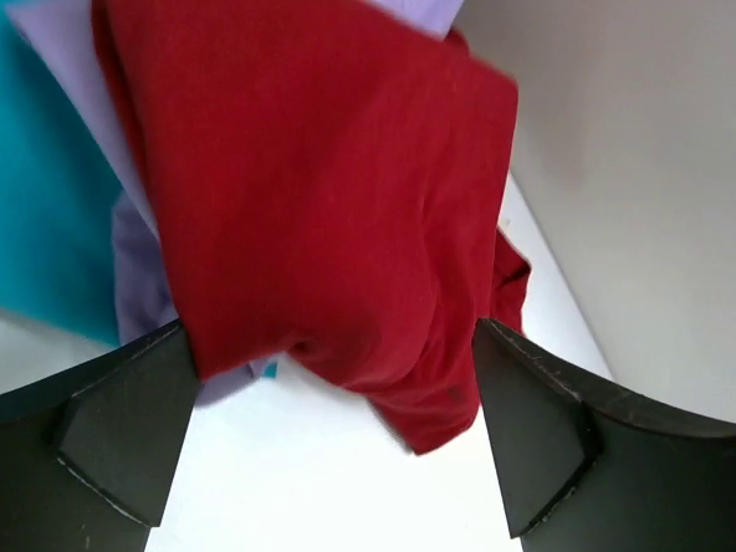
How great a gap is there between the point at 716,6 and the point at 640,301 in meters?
0.287

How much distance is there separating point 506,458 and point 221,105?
0.128 m

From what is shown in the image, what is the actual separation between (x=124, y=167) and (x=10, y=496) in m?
0.109

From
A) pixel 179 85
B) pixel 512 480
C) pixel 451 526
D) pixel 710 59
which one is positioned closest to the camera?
pixel 512 480

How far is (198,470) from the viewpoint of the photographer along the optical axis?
239 mm

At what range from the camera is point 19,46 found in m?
0.176

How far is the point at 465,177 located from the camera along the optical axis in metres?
0.271

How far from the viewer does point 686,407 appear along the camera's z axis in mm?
590

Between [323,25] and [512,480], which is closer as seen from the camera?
[512,480]

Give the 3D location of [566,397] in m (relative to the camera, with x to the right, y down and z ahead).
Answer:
(0.035, 0.021, 0.086)

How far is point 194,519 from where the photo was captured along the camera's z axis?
0.238 meters

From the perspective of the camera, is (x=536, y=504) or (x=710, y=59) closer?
(x=536, y=504)

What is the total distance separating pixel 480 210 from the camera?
0.949ft

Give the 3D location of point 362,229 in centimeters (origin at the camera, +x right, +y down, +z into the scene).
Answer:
(-0.2, -1.8, 18.4)

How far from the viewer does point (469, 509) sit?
1.294ft

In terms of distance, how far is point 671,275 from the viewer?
469mm

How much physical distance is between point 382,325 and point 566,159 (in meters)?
0.327

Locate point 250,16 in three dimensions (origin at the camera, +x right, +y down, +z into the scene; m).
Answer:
(-0.038, -0.084, 0.155)

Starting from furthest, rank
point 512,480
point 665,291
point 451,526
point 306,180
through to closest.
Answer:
point 665,291 > point 451,526 > point 306,180 > point 512,480

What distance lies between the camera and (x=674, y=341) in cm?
52.5

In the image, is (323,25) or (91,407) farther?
(323,25)

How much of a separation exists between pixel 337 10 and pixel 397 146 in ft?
0.182

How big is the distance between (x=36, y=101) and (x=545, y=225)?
42.1 centimetres
